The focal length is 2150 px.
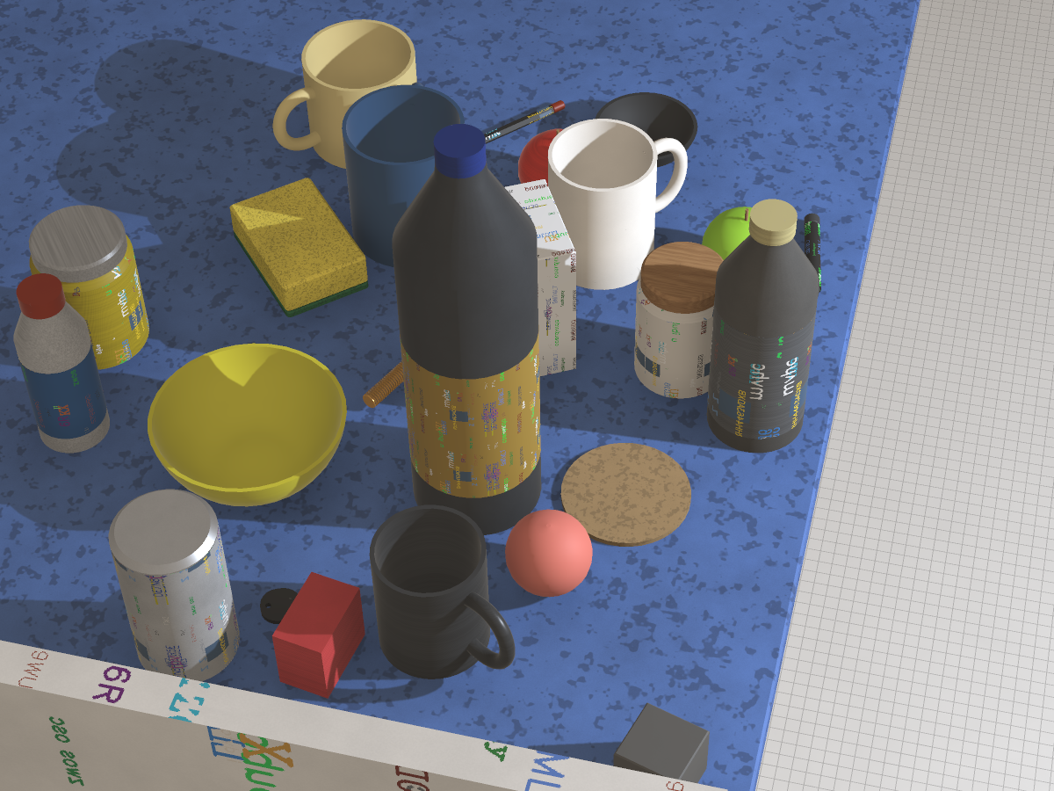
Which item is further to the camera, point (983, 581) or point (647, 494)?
point (983, 581)

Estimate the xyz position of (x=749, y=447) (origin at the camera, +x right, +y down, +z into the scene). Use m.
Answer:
(0.154, 0.036, 1.489)

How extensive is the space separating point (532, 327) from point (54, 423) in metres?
0.363

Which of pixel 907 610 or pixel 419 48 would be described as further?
pixel 907 610

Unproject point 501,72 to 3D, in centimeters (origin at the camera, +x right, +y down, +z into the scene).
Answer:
(-2.1, -26.6, 177.4)

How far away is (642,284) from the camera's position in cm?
147.1

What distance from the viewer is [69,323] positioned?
1433 millimetres

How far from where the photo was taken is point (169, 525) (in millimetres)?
1301

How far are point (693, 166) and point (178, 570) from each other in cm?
60.3

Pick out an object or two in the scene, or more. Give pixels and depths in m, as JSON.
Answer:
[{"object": "bottle", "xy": [470, 338], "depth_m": 1.306}, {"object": "sponge", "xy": [299, 247], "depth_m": 1.591}]

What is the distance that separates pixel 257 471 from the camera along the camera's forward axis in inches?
58.39

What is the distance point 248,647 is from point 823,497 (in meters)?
1.142

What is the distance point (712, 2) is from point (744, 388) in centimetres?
50.7

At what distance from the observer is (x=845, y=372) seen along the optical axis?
99.83 inches

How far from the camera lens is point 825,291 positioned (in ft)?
5.241

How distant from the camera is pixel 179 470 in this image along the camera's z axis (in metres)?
1.460

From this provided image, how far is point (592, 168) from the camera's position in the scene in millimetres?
1614

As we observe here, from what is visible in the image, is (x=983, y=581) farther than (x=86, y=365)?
Yes
